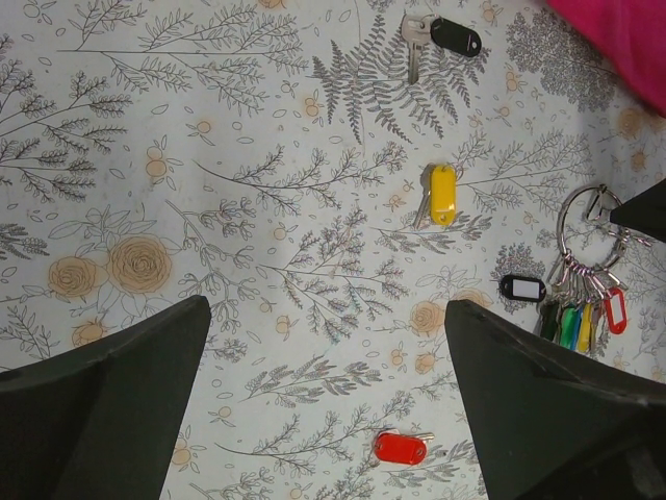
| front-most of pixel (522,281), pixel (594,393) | Pixel (594,393) |
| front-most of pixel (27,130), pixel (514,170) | Pixel (27,130) |
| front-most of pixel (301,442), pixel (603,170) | Pixel (301,442) |
